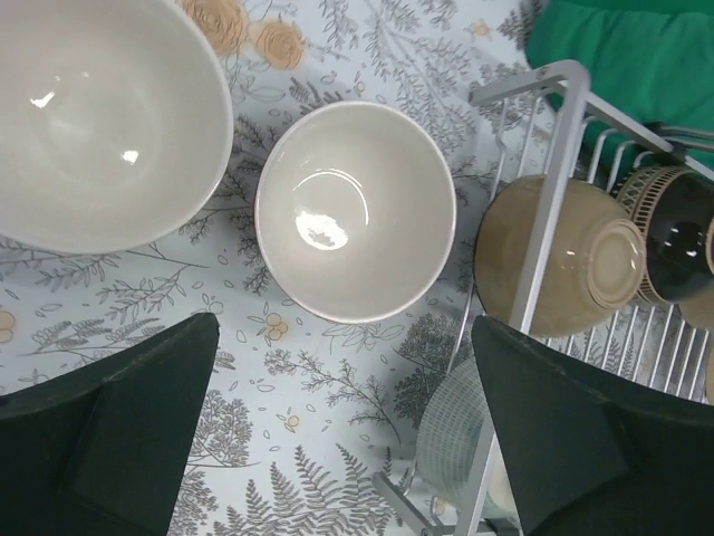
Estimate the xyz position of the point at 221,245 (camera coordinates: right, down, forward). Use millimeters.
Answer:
(-76, -16, 262)

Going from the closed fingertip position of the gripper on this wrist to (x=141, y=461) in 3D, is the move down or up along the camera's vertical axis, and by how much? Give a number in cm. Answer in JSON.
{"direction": "down", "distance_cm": 2.4}

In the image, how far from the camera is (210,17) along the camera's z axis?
0.245m

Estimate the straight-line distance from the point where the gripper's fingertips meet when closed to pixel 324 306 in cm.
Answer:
8.8

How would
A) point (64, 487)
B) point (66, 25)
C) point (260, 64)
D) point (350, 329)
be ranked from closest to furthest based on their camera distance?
point (64, 487) < point (66, 25) < point (260, 64) < point (350, 329)

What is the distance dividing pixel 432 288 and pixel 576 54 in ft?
0.667

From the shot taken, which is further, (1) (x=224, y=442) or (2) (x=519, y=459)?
(1) (x=224, y=442)

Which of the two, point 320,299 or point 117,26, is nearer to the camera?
point 117,26

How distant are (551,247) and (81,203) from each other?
24.9cm

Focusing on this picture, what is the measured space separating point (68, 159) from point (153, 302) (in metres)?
0.085

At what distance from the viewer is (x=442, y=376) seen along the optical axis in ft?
1.120

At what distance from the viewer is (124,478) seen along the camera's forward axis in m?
0.090

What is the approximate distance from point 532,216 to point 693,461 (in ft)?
0.721

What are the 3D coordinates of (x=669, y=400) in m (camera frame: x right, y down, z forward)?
(0.058, 0.023, 0.078)

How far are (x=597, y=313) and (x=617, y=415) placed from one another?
0.214 m

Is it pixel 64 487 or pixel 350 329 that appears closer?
pixel 64 487

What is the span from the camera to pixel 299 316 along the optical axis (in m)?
0.287

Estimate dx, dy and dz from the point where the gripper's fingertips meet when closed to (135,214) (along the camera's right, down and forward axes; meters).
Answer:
(-0.099, -0.045, 0.057)

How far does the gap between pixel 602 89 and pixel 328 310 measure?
0.896ft

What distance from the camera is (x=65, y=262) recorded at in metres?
0.229

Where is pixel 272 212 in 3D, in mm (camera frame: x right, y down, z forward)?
(-45, -35, 260)

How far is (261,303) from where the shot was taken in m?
0.276

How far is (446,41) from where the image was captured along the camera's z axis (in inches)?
12.19

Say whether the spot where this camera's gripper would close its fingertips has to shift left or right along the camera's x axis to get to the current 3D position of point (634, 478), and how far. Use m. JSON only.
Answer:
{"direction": "right", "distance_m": 0.046}

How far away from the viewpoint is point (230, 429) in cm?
27.7

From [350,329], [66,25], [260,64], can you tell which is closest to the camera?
[66,25]

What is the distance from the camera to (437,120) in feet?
1.028
